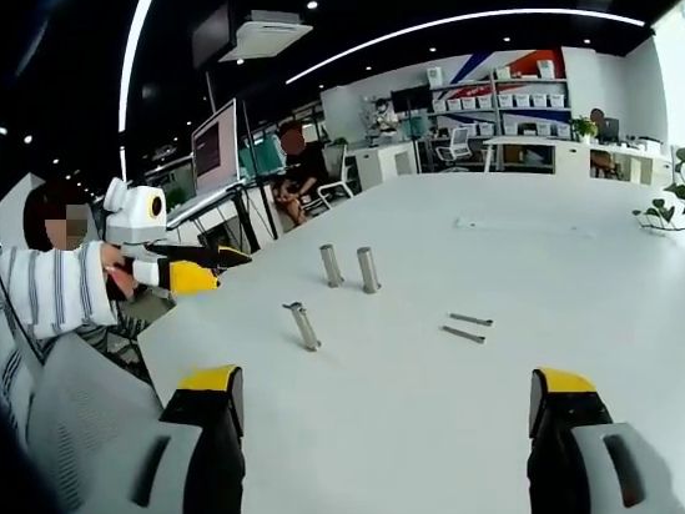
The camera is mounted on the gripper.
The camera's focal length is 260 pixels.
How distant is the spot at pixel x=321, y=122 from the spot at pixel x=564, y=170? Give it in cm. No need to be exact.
542 cm
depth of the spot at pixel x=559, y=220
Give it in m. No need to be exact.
0.41 m
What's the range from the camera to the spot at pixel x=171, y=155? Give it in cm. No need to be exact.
461 cm
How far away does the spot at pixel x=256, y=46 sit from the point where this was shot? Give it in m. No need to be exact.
2.45 m
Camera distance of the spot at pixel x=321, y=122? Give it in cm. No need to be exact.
584 cm
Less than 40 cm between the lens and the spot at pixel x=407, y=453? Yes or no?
yes
